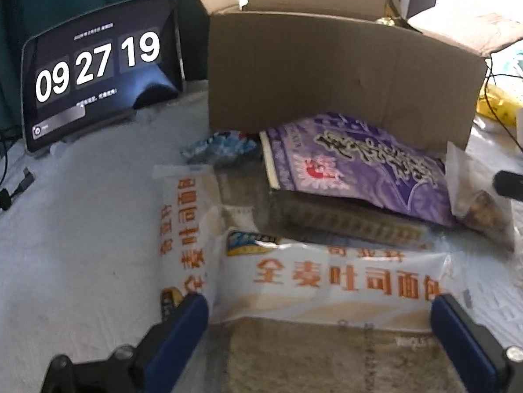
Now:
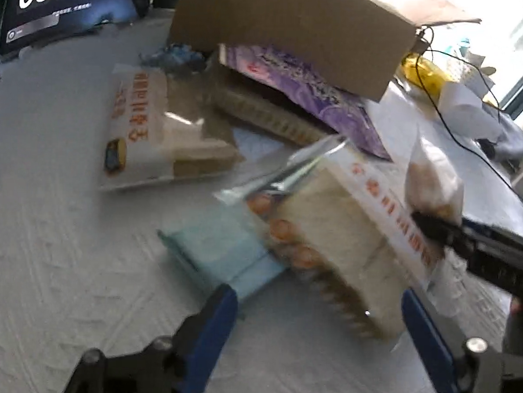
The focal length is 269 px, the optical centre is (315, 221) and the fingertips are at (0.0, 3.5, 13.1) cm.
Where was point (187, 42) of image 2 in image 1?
[234, 127]
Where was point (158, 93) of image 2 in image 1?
[211, 208]
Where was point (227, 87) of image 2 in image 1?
[297, 201]
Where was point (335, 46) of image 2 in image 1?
[403, 100]
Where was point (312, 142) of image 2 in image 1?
[416, 245]
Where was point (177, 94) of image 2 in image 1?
[235, 204]
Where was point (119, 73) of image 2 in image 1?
[160, 179]
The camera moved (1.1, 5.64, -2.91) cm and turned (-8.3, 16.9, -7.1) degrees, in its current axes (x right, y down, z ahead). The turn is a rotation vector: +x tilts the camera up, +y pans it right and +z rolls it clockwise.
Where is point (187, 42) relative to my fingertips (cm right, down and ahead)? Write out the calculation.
Match in image 1: (234, 127)
Lens distortion: too large to triangulate
Depth ≈ 20.3 cm
Right of the camera ≈ -12.8 cm
Down from the camera ≈ -18.0 cm
From the fingertips = (right, down, depth) − fingertips = (-12.8, -18.0, 20.3) − (0.0, 3.5, 13.1) = (-12.8, -21.5, 7.2) cm
Between the fingers? no
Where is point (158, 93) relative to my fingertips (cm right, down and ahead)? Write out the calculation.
Match in image 1: (211, 208)
Lens distortion: too large to triangulate
Depth ≈ 15.8 cm
Right of the camera ≈ -11.6 cm
Down from the camera ≈ -9.5 cm
From the fingertips = (right, down, depth) − fingertips = (-11.6, -9.5, 15.8) − (0.0, 3.5, 13.1) = (-11.6, -13.0, 2.7) cm
Between the fingers? no
